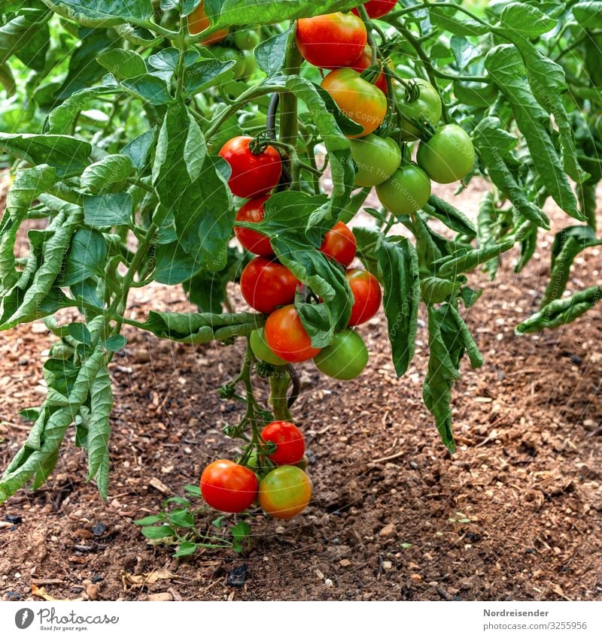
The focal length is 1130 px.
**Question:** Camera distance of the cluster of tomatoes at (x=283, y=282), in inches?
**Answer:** 39.0 inches from the camera.

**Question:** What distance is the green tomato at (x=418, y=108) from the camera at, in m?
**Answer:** The green tomato at (x=418, y=108) sits about 0.990 meters away.

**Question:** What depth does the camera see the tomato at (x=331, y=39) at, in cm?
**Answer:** Roughly 90.8 centimeters from the viewpoint.

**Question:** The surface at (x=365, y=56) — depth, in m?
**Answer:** 0.962 meters from the camera.

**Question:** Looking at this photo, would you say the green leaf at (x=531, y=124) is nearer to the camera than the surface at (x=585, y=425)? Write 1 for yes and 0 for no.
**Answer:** 1

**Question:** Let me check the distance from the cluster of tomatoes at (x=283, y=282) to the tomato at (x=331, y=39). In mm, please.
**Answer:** Roughly 214 millimeters.

